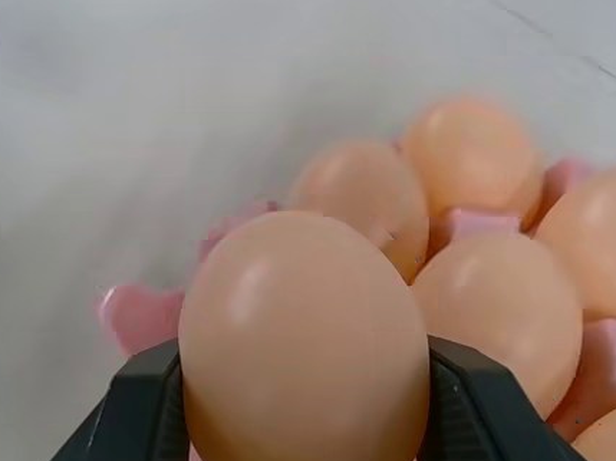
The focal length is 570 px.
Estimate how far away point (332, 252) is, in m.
0.082
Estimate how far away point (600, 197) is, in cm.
13.2
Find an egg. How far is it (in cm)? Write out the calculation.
Position in the image: (303, 338)
Edges: (181, 363), (428, 363)
Span in pixels = 428 - 181 = 247 px
Real span ~ 3.6 cm
Distance from the camera = focal length * real span / span in pixels = 570 * 3.6 / 247 = 8.3 cm
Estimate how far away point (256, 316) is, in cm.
7.7
